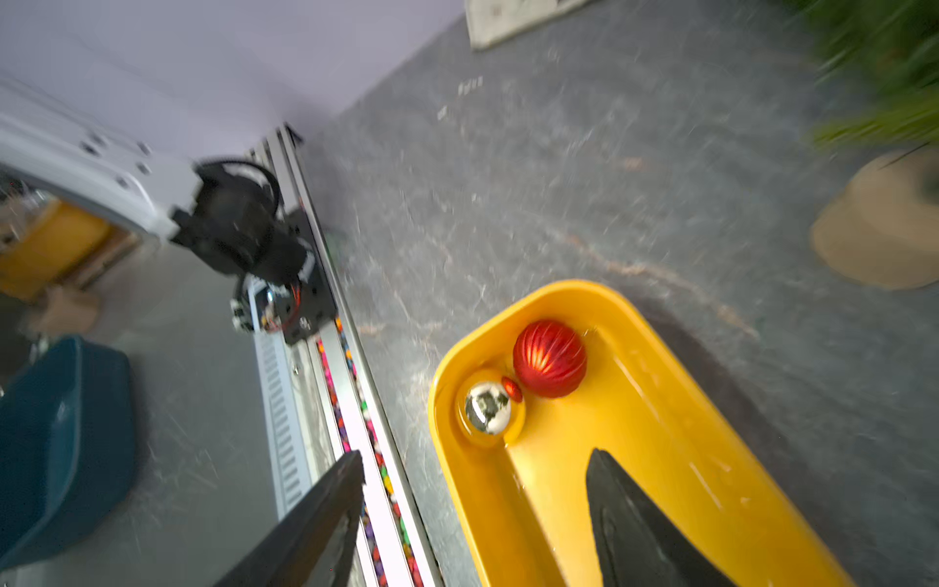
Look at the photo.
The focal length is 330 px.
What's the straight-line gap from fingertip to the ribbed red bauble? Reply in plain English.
The ribbed red bauble sits 15.8 centimeters from the gripper's fingertips.
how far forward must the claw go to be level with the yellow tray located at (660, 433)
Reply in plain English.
To be level with the yellow tray located at (660, 433), the gripper must still advance 11.3 centimeters.
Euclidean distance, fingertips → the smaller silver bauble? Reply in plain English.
From the fingertips, the distance to the smaller silver bauble comes to 15.9 centimeters.
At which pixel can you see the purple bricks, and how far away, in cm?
I don't see the purple bricks anywhere in the frame.
